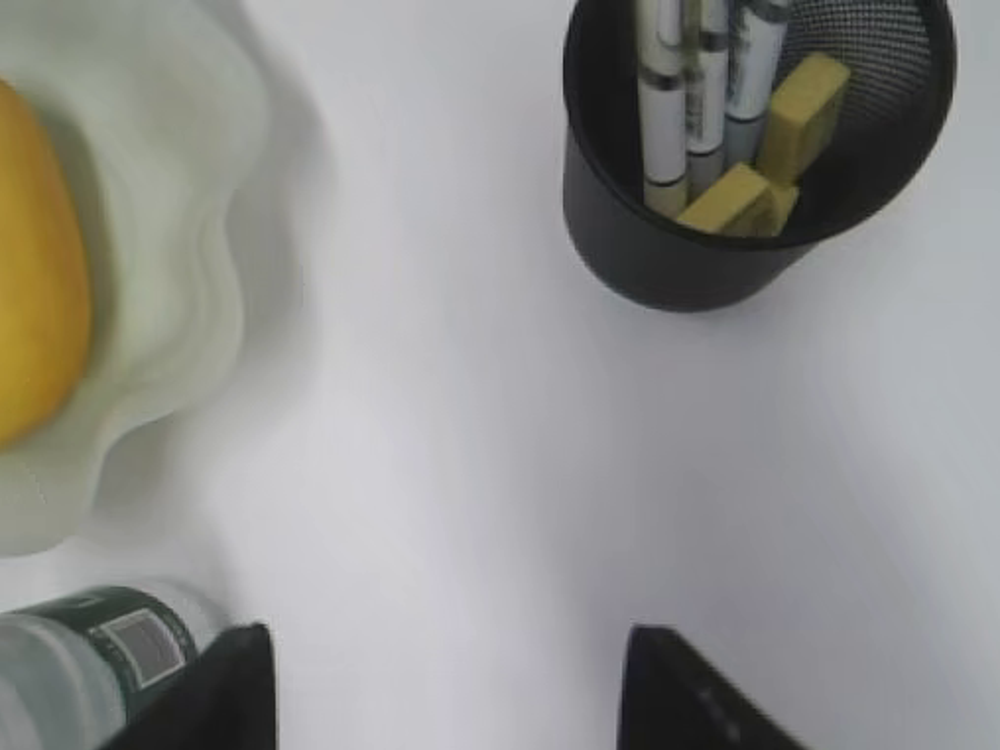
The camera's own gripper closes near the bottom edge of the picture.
how far forward must the claw go to be level with the pen holder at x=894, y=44 Approximately 13.9 cm.
How far is the pen holder displaced sideways from the gripper fingers? Right: 10.2 cm.
To line the tool tip up with the pen holder, do you move up or down in the image? Up.
